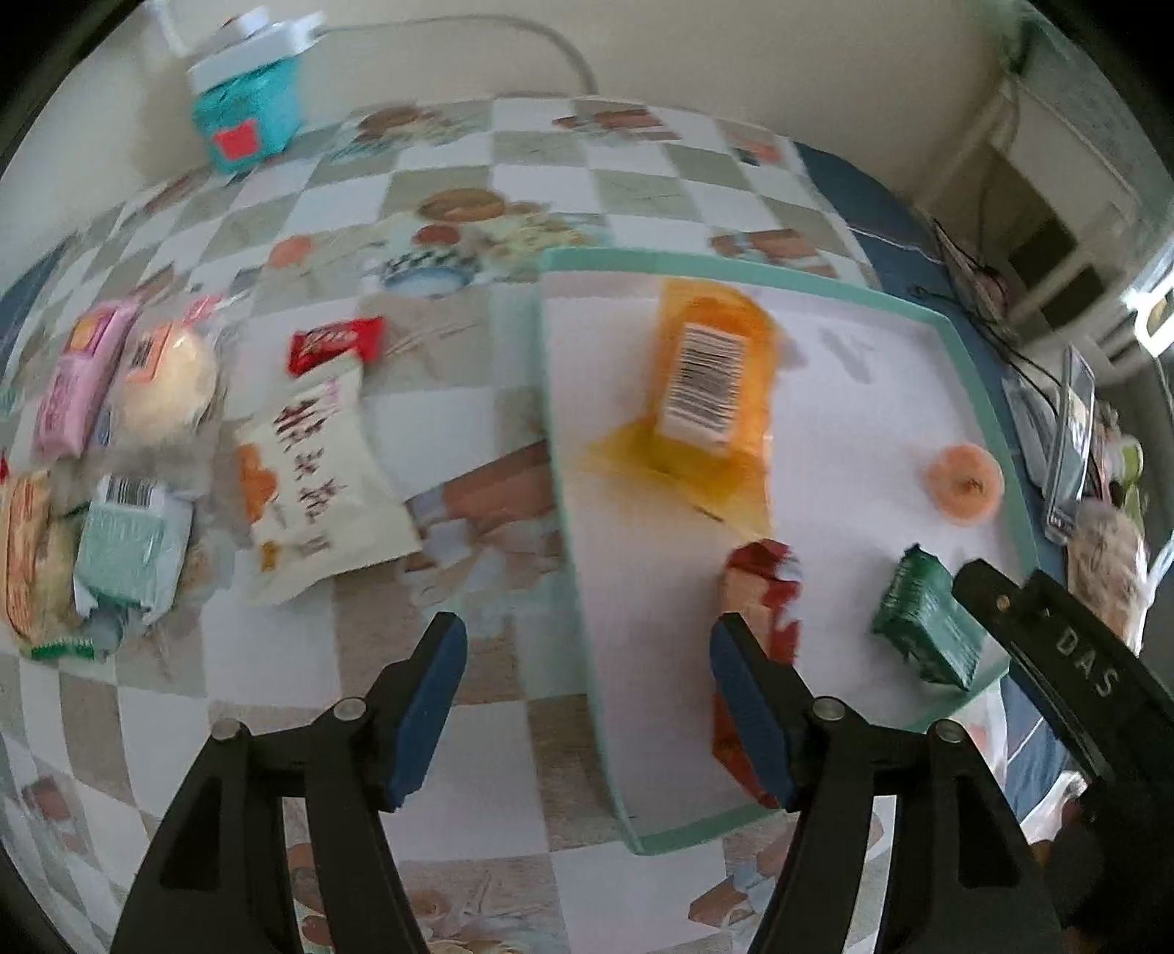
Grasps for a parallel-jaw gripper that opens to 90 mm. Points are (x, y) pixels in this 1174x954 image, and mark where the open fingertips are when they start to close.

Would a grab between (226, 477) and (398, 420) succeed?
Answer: Yes

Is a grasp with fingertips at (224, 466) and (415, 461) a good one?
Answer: Yes

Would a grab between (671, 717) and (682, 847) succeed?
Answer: Yes

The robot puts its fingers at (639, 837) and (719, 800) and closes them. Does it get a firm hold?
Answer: No

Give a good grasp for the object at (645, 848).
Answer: [[593, 828], [764, 777]]

